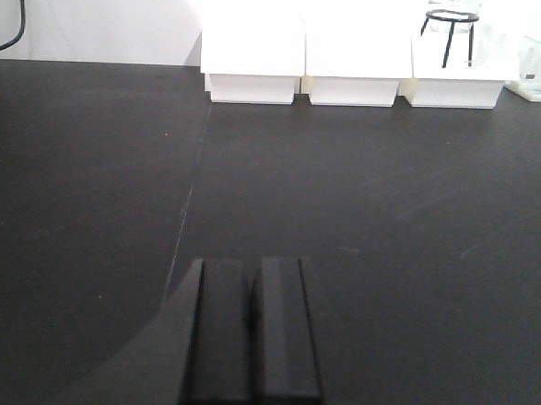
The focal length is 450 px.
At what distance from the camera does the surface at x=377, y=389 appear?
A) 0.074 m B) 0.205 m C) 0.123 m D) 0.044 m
A
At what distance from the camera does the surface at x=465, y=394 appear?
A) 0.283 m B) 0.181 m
A
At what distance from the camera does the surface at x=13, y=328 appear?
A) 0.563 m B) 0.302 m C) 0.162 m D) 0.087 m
B
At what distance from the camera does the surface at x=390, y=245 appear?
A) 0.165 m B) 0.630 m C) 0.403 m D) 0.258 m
C
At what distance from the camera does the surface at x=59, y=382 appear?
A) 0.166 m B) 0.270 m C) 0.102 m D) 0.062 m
B
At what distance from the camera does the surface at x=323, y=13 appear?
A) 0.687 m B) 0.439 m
A
